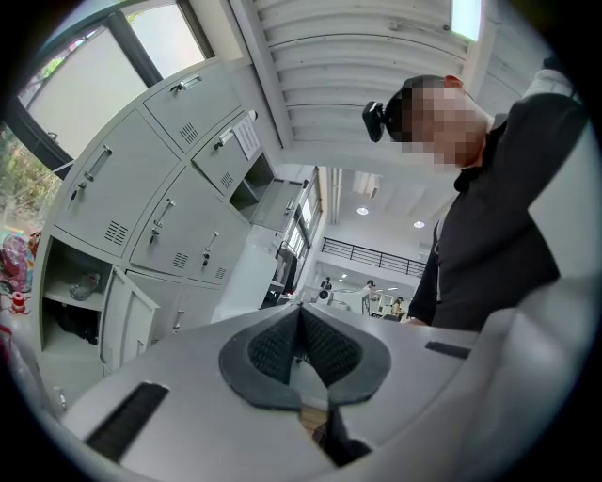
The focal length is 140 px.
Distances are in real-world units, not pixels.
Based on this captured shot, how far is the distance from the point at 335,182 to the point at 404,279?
4944 mm

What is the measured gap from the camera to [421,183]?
53.69 inches

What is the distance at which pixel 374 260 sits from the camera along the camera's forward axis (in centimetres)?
564.7

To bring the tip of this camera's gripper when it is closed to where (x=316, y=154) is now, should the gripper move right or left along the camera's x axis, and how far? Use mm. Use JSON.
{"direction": "right", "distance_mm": 204}

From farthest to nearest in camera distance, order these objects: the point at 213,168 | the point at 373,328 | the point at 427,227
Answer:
the point at 427,227
the point at 213,168
the point at 373,328

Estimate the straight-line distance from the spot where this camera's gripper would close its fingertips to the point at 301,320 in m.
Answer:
0.016

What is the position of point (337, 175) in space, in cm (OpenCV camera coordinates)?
(132.5, -221.8, 476.3)

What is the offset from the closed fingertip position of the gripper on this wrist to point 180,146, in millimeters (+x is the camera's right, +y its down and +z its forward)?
(-472, -405, 282)

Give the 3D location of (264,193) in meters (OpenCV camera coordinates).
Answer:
(-0.271, -0.336, 1.040)

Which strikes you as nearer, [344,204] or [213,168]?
[213,168]

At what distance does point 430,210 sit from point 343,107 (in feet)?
17.907

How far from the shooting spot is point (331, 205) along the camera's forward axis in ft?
19.454

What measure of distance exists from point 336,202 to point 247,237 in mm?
5362

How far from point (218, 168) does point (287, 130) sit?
1.532 m

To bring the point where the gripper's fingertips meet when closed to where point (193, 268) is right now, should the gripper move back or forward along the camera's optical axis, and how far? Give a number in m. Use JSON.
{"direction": "forward", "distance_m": 0.488}

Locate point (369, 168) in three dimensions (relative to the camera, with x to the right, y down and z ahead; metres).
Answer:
(0.851, -0.857, 1.550)

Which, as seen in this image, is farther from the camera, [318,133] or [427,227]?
[427,227]

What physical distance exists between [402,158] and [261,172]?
5.386 ft

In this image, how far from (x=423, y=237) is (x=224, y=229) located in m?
7.495

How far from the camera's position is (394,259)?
547.6 cm

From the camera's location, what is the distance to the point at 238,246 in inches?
35.28

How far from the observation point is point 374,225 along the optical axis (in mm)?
5763

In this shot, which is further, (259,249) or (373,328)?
(259,249)

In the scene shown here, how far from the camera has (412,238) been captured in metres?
5.448

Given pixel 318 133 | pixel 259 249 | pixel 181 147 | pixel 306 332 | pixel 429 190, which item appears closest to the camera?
pixel 306 332

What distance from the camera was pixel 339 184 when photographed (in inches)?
201.27

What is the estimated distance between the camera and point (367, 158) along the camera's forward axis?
146.5cm
